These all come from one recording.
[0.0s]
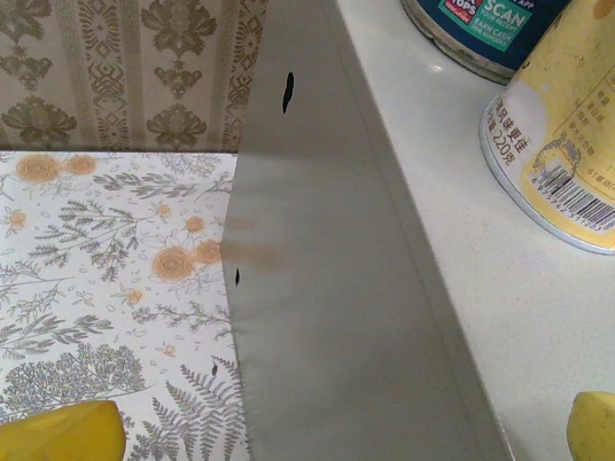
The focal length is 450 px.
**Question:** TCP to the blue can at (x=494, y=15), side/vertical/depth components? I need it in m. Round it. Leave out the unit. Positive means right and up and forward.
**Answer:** [0.05, 0.08, 0.11]

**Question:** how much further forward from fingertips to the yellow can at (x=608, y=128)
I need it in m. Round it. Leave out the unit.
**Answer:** 0.05

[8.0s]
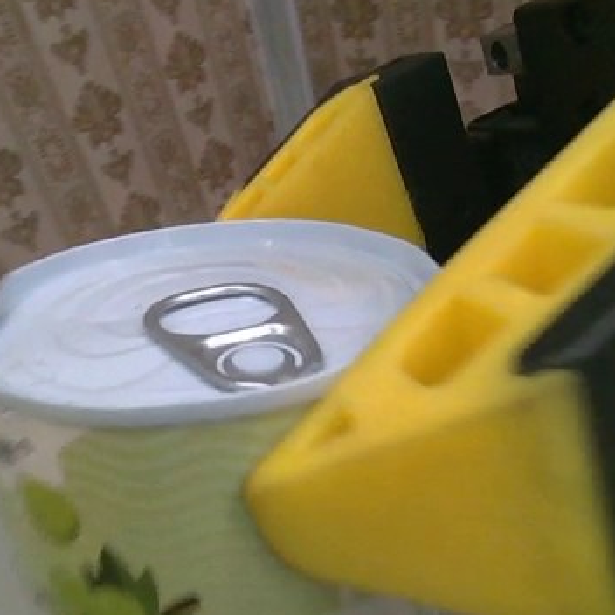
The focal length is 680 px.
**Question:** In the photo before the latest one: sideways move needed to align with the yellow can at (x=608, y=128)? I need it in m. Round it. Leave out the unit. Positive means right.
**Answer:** 0.07

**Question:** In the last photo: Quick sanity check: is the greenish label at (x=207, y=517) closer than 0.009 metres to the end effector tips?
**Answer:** no

